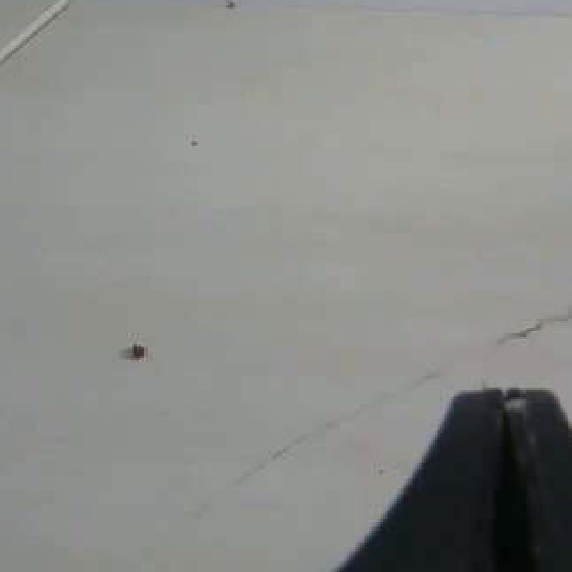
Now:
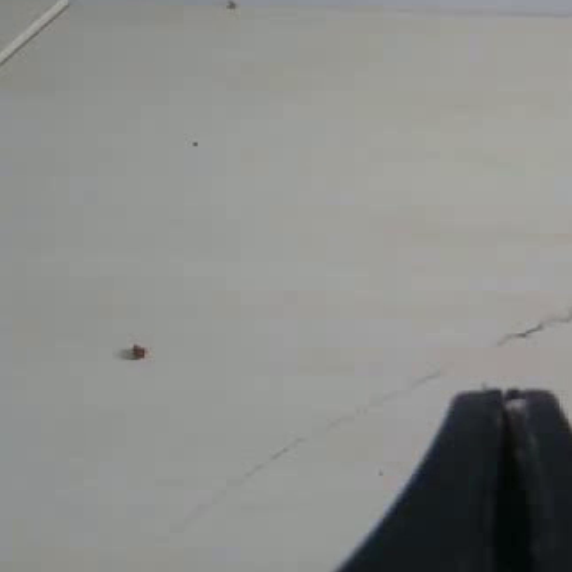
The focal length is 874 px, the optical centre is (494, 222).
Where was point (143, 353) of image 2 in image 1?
[143, 353]
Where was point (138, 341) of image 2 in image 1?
[137, 341]
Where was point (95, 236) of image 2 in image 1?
[94, 235]
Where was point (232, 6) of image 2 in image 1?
[231, 5]
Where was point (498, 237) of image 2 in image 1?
[498, 237]
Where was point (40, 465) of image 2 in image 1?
[38, 465]
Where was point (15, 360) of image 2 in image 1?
[14, 360]
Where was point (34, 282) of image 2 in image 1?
[33, 282]
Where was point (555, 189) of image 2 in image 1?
[555, 189]
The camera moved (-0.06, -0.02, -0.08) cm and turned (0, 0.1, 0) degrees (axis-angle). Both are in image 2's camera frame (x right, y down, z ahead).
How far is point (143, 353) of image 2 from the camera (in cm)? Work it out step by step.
Match in image 1: (143, 353)
Lens distortion: small
Without the rotation = (143, 353) rotated by (0, -0.1, 0) degrees = (141, 353)
Disparity in x = 141 − 143 = -2 px, too small to triangulate
Depth ≈ 37.4 cm
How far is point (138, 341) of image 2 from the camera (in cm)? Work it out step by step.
Match in image 1: (137, 341)
Lens distortion: small
Without the rotation = (137, 341) rotated by (0, -0.1, 0) degrees = (135, 341)
Disparity in x = 135 − 138 = -3 px, too small to triangulate
Depth ≈ 38.0 cm
